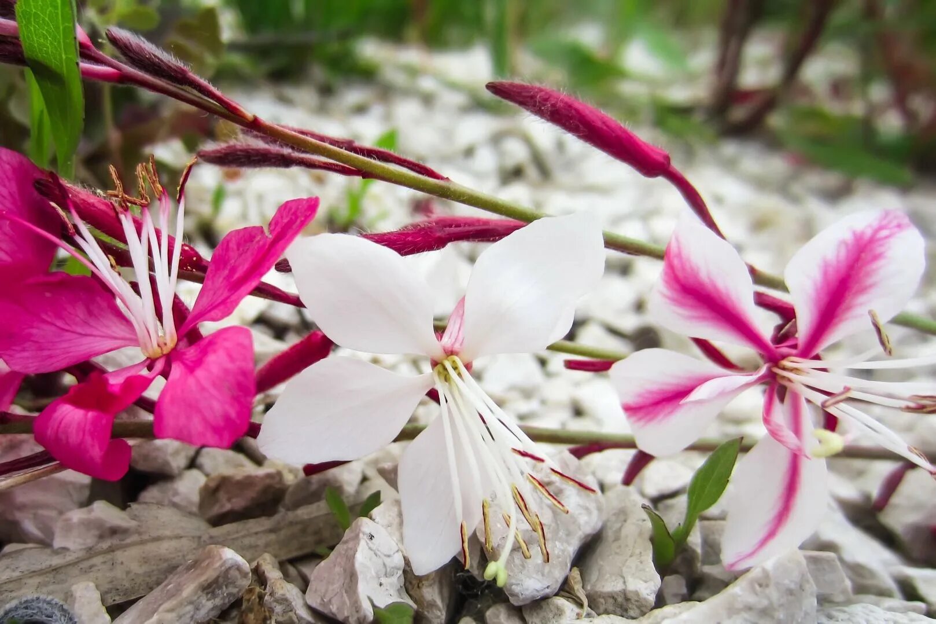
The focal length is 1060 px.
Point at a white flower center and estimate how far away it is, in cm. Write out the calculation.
Position in the image: (492, 464)
Edges: (451, 355), (528, 557)
Size in the image = √((528 - 451)² + (557 - 355)²) = 216 px
Real size ≈ 2.1 cm
Distance = focal length × real size / size in the image = 1060 × 2.1 / 216 = 10.3 cm
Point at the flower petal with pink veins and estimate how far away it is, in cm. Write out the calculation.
Position in the image: (774, 496)
Edges: (744, 568), (804, 403)
Size in the image = √((804 - 744)² + (568 - 403)²) = 176 px
Real size ≈ 1.7 cm
Distance = focal length × real size / size in the image = 1060 × 1.7 / 176 = 10.2 cm
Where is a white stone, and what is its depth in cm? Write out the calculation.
Position in the image: (622, 560)
Edges: (619, 615), (625, 486)
Size in the image = √((625 - 619)² + (615 - 486)²) = 129 px
Real size ≈ 1.3 cm
Distance = focal length × real size / size in the image = 1060 × 1.3 / 129 = 10.7 cm
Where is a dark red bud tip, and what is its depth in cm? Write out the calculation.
Position in the image: (585, 125)
Edges: (487, 83), (669, 166)
Size in the image = √((669 - 487)² + (166 - 83)²) = 200 px
Real size ≈ 2.1 cm
Distance = focal length × real size / size in the image = 1060 × 2.1 / 200 = 11.1 cm
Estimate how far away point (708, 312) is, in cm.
10.3
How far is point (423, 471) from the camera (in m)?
0.101
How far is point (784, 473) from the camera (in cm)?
10.6
